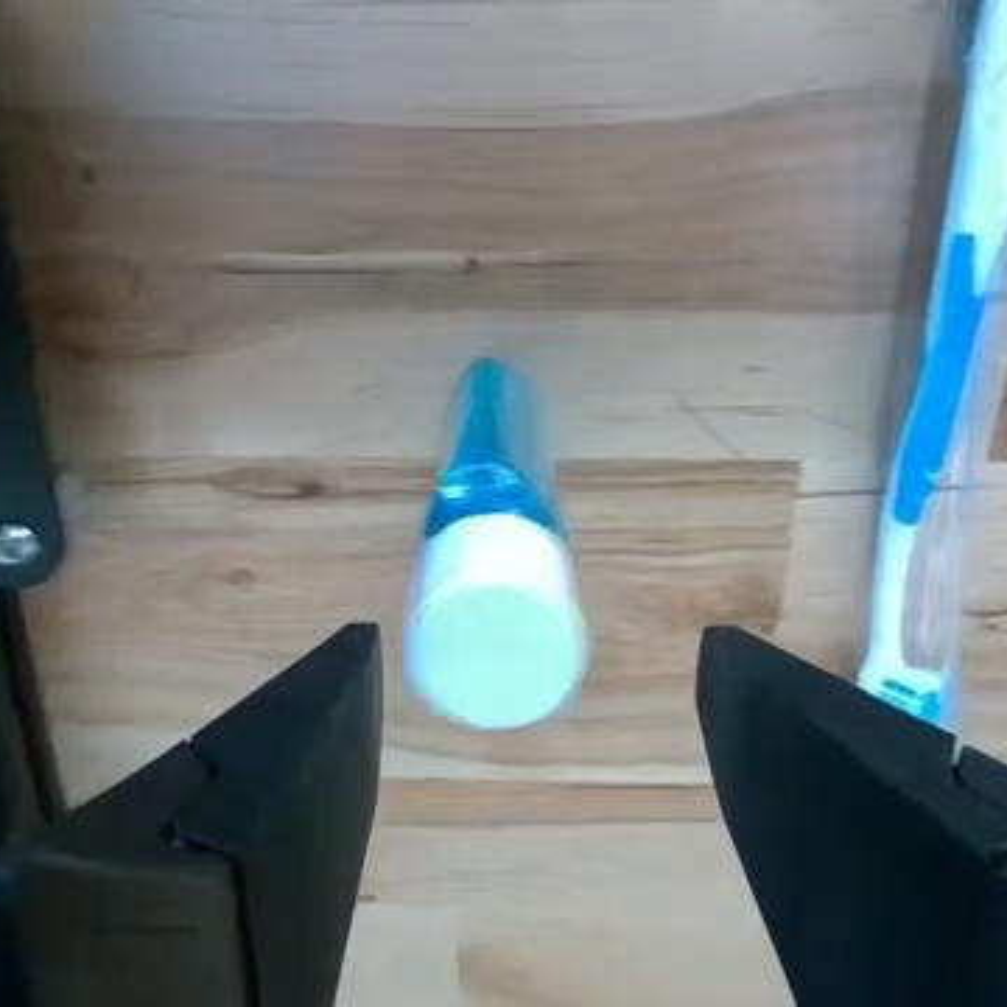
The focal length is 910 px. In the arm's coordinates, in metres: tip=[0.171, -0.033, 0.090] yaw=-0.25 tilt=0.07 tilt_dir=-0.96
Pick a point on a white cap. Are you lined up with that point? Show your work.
White cap: at (493, 627)
Going straight down, the gripper lands at: (529, 640)
Error right in the image ≈ -0.005 m
Error up in the image ≈ 0.002 m
Image right, in the arm's axes = (cos(yaw), sin(yaw)) = (cos(-0.25), sin(-0.25)) = (0.969, -0.247)
Image up, in the arm's axes = (-sin(yaw), cos(yaw)) = (0.247, 0.969)
Move = error right * image right + error up * image up = -0.005 * (0.969, -0.247) + 0.002 * (0.247, 0.969) = (-0.004, 0.003) m
Goal = tip + move = (0.171, -0.033) + (-0.004, 0.003) = (0.167, -0.030) m
Length of the move = sqrt((-0.004)^2 + 0.003^2) = 0.005 m
Lined up (within 0.02 m)? 0.005 < 0.02, so yes
